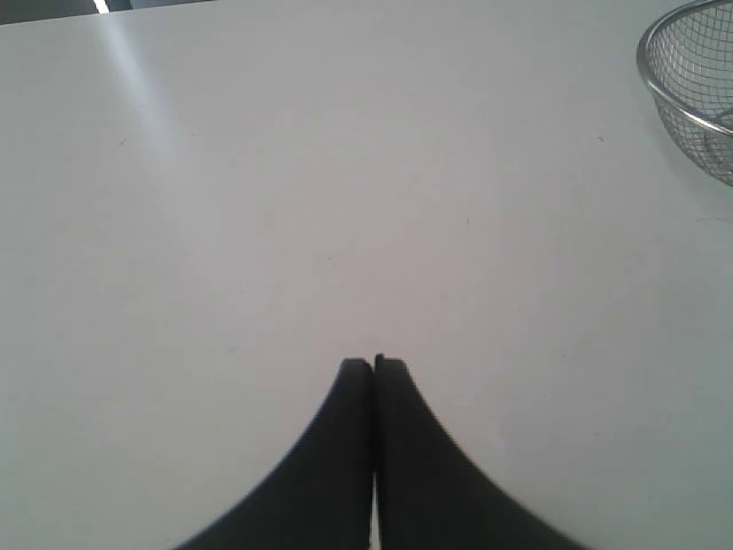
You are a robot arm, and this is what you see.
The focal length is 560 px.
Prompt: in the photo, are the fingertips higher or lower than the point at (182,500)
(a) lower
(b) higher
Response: (b) higher

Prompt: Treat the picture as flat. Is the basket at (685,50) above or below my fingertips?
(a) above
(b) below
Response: (a) above

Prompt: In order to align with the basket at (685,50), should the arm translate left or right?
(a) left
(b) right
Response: (b) right

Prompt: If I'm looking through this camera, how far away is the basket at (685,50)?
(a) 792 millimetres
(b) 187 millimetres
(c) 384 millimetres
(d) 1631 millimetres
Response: (c) 384 millimetres

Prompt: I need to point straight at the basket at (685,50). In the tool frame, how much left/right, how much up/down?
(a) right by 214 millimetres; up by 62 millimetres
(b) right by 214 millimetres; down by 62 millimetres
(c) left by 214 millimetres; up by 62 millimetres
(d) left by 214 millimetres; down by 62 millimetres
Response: (a) right by 214 millimetres; up by 62 millimetres

